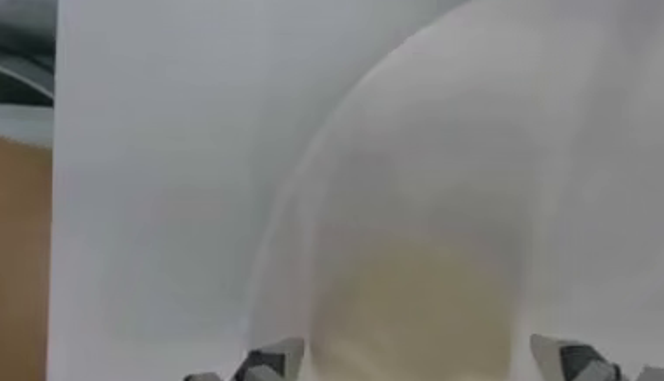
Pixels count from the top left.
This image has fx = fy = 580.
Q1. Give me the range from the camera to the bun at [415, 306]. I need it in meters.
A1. 0.238 meters

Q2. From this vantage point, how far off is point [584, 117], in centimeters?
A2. 22.3 centimeters

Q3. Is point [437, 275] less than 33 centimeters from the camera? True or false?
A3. true

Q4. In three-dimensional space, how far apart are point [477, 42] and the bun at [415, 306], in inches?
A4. 4.3 inches

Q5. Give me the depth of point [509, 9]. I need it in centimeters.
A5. 21.8 centimeters

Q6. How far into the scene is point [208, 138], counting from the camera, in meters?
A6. 0.256 meters

